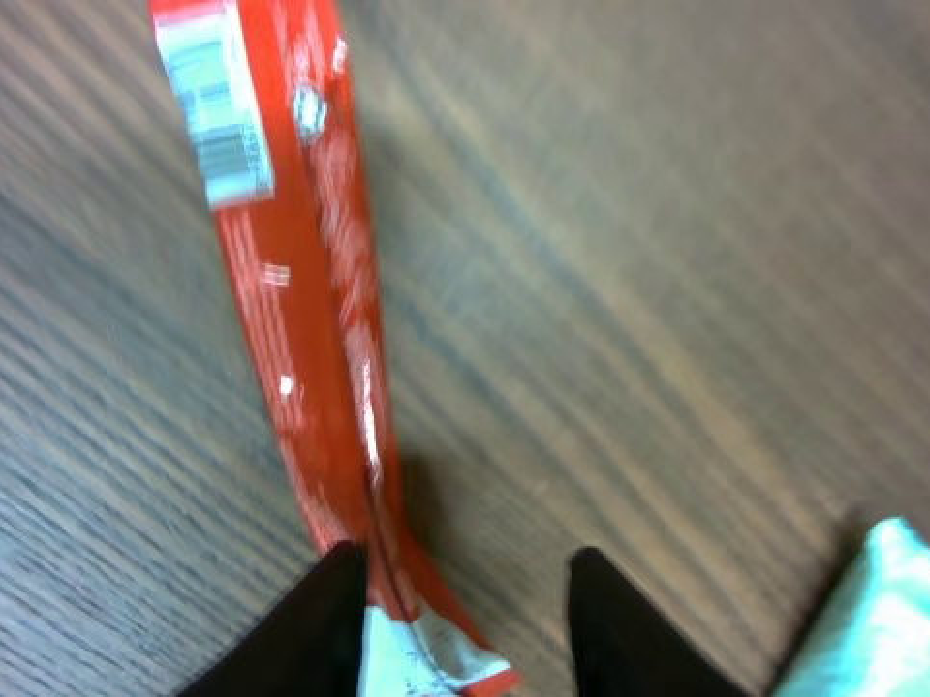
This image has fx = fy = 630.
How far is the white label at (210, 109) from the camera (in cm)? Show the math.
Actual size: about 1.3 cm
Opposite edges: (184, 117), (253, 97)
Size in pixels = sqrt((253 - 184)^2 + (117 - 97)^2) = 72 px
Distance = focal length * actual size / size in pixels = 630 * 1.3 / 72 = 11.4 cm
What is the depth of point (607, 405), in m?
0.144
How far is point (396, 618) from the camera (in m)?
0.119
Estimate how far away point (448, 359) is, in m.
0.135
